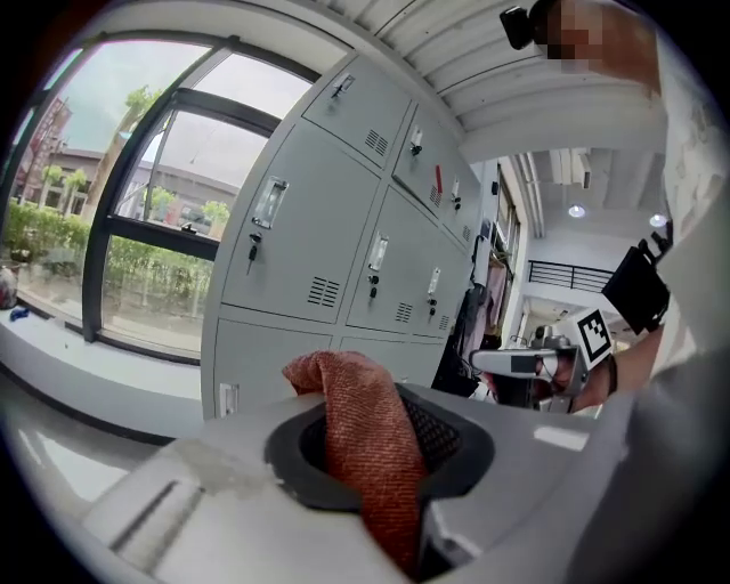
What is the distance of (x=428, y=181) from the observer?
1.774 ft

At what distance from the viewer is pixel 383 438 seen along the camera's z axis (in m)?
0.065

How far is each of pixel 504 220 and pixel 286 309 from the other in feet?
15.203

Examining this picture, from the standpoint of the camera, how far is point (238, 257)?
29.0 centimetres

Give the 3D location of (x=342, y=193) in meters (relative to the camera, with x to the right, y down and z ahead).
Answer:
(-0.065, -0.255, 0.387)

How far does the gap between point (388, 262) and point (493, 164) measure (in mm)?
3004

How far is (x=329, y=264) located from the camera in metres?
0.403

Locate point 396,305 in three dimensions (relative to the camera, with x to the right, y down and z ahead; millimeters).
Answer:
(89, 30, 555)

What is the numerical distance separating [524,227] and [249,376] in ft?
21.354

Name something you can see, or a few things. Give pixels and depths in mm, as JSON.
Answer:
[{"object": "cloth", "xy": [367, 439], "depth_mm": 64}, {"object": "locker doors", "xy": [332, 257], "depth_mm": 404}]

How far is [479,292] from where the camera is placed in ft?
3.939

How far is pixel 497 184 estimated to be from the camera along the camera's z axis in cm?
187.0

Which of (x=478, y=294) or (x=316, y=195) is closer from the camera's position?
(x=316, y=195)

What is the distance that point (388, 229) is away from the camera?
48.4 cm

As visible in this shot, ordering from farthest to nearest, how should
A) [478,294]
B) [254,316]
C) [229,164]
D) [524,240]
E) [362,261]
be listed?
1. [524,240]
2. [478,294]
3. [229,164]
4. [362,261]
5. [254,316]

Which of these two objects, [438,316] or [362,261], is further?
[438,316]

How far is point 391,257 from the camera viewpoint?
509 millimetres

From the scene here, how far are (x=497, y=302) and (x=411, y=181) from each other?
124.2 centimetres
